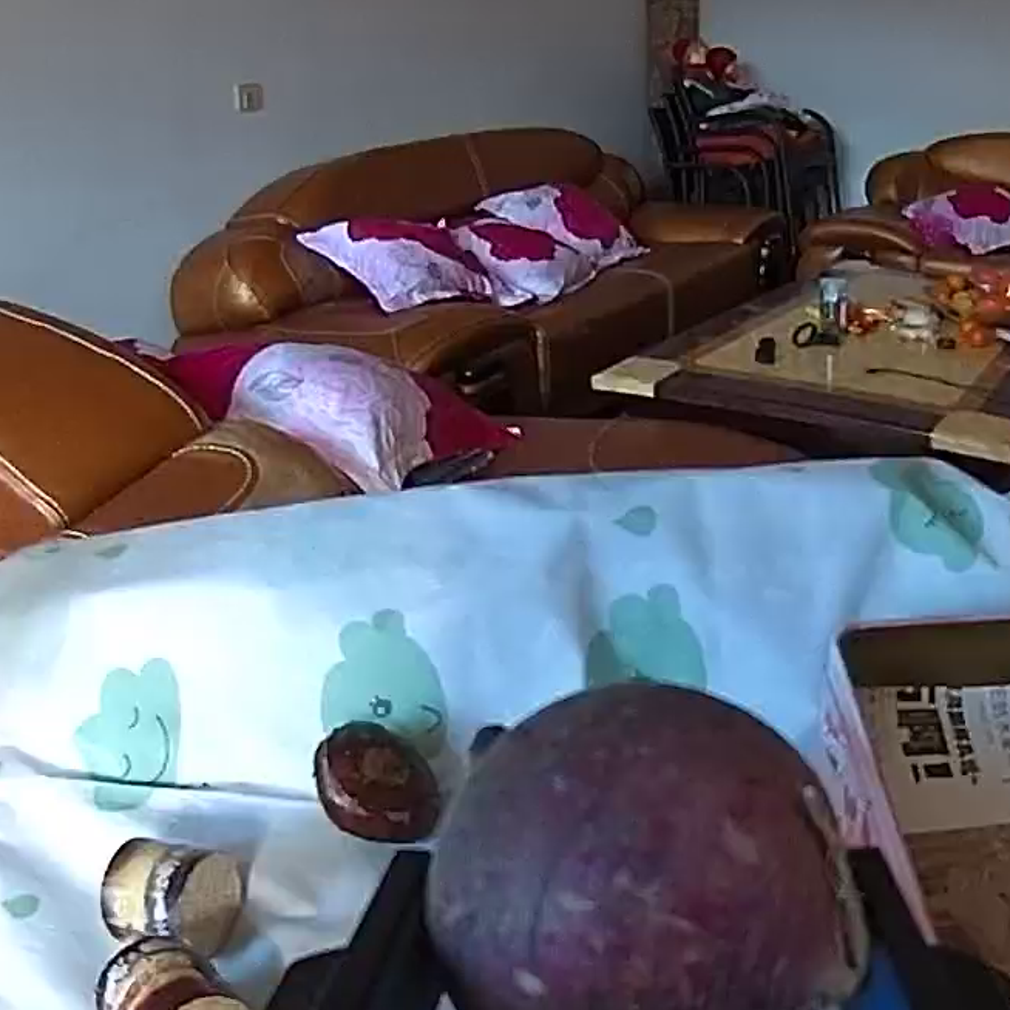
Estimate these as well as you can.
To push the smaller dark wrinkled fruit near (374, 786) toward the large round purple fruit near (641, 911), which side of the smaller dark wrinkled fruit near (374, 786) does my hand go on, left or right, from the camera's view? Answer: left
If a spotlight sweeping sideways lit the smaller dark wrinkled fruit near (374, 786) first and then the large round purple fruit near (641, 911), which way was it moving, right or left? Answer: right
